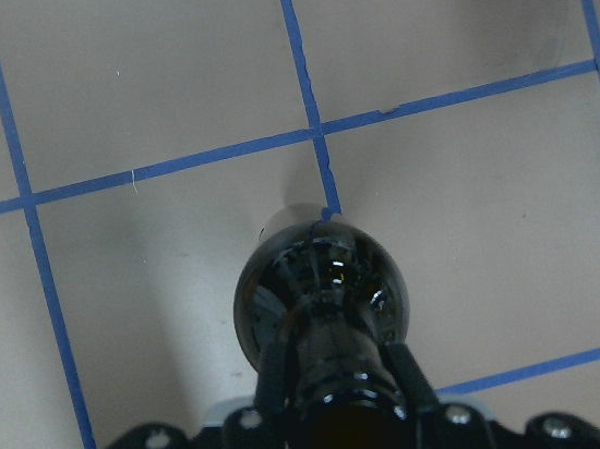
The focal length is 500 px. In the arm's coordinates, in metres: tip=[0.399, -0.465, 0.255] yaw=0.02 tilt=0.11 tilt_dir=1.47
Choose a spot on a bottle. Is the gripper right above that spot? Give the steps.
Bottle: pixel (323, 298)
Spot straight below the gripper: (336, 373)
Offset right in the picture: about -0.003 m
Offset up in the picture: about 0.020 m
Picture right, in the arm's axes = (cos(yaw), sin(yaw)) = (cos(0.02), sin(0.02)) = (1.000, 0.020)
Picture up, in the arm's axes = (-sin(yaw), cos(yaw)) = (-0.020, 1.000)
Move = offset right * picture right + offset up * picture up = -0.003 * (1.000, 0.020) + 0.020 * (-0.020, 1.000) = (-0.003, 0.020) m
Target = tip + move = (0.399, -0.465) + (-0.003, 0.020) = (0.396, -0.445) m
Distance to move = sqrt((-0.003)^2 + 0.020^2) = 0.02022 m
Lined up (within 0.02 m)? 0.02022 >= 0.02, so no
